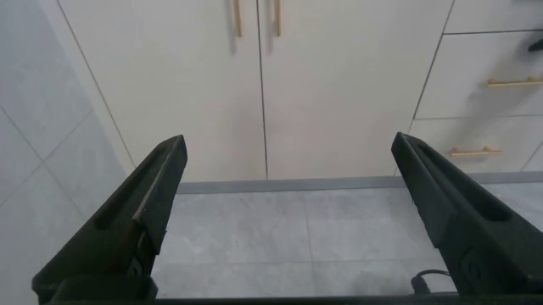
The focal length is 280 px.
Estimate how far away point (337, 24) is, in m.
0.61
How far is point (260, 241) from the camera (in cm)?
89.6
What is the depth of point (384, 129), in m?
0.80
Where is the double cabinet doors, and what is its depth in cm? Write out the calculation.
Position in the image: (255, 85)
Edge pixels: (101, 90), (422, 90)
Size in the image = 422 − 101 = 321 px
True size ≈ 82.8 cm
Depth = focal length × true size ÷ size in the image = 280 × 82.8 ÷ 321 = 72.2 cm
